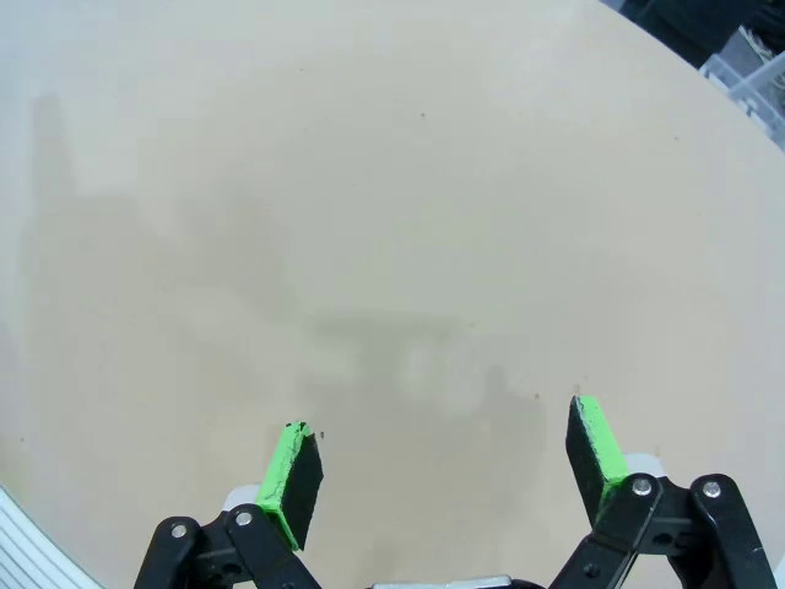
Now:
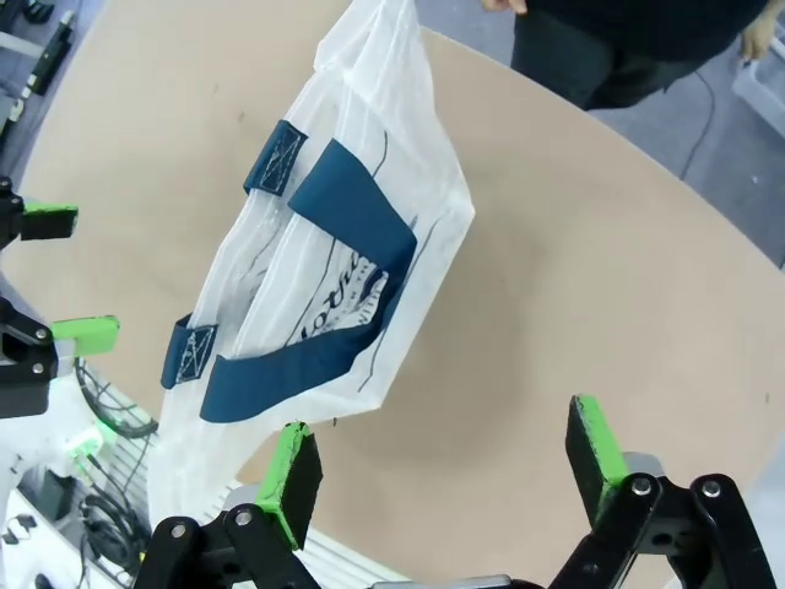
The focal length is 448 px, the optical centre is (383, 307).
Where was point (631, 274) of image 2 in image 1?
[611, 113]
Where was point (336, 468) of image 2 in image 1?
[119, 419]
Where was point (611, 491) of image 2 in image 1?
on the gripper
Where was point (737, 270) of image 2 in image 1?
[744, 140]
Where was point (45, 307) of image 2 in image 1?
out of view
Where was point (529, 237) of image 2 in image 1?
[460, 55]
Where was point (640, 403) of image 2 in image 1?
[660, 304]
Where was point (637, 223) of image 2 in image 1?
[608, 61]
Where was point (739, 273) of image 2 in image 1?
[747, 143]
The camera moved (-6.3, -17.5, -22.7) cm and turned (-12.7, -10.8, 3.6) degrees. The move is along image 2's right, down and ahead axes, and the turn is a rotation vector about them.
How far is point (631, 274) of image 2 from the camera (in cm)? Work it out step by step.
In image 1: (611, 113)
Lens distortion: too large to triangulate
Estimated depth ~ 43.4 cm
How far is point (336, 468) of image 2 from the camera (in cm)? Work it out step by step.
In image 1: (119, 419)
Lens distortion: too large to triangulate
Estimated depth ~ 52.3 cm
